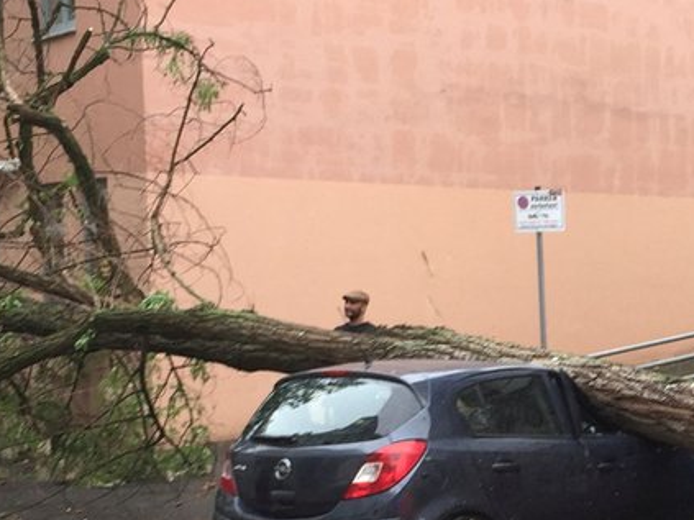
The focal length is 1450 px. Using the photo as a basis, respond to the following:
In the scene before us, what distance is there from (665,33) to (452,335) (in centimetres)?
1149

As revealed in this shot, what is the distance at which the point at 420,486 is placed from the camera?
8.03 metres

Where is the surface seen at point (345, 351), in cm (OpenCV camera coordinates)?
(-1, 70, 1107)

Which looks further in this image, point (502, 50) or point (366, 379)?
point (502, 50)

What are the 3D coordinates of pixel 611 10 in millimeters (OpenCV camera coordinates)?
(3745, -3553, 20421)

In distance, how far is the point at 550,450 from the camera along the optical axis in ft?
28.4

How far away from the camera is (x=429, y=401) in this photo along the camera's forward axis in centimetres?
837

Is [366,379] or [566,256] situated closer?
[366,379]

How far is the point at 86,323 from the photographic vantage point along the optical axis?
11.7m

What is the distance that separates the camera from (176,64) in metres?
14.3

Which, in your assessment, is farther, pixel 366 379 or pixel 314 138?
pixel 314 138

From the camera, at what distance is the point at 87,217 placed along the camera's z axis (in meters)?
13.6

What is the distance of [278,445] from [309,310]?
8.96 meters

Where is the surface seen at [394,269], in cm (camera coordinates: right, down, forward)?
(60, 12, 1827)

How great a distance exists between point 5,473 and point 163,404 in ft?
5.49

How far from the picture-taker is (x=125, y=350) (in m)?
12.0

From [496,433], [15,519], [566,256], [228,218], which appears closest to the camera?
[496,433]

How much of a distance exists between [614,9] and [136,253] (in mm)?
9846

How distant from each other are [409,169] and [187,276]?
3.49 metres

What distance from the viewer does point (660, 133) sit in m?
21.0

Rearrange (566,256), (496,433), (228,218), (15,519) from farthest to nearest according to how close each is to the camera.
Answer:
(566,256)
(228,218)
(15,519)
(496,433)

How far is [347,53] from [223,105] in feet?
6.54

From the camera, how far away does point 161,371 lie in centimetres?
1288
